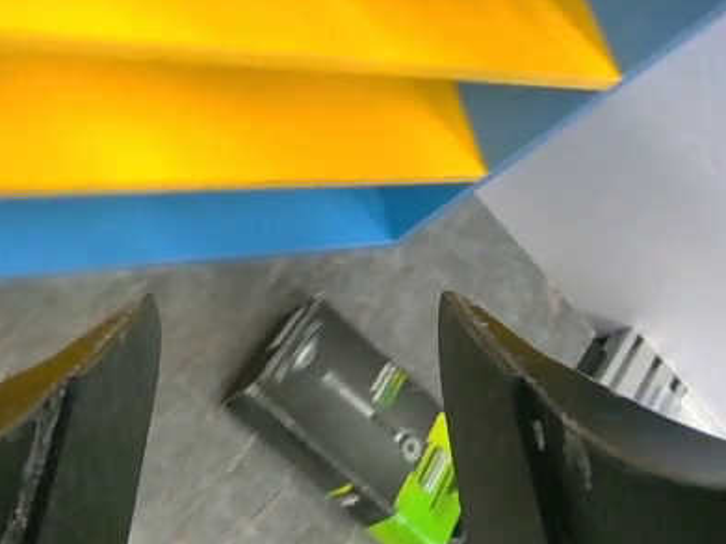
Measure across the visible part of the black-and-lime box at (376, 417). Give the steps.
Physical size ~ 10.3 cm
Opposite edges: (318, 483), (411, 380)
Size in pixels = sqrt((411 - 318)**2 + (483 - 380)**2) = 139 px
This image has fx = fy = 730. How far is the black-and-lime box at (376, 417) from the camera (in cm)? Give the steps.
Depth = focal length * physical size / size in pixels = 730 * 10.3 / 139 = 54.1 cm
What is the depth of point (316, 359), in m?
0.529
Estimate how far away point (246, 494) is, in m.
0.517
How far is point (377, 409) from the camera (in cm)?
53.4
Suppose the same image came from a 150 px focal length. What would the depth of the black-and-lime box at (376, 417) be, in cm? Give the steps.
Depth = focal length * physical size / size in pixels = 150 * 10.3 / 139 = 11.1 cm
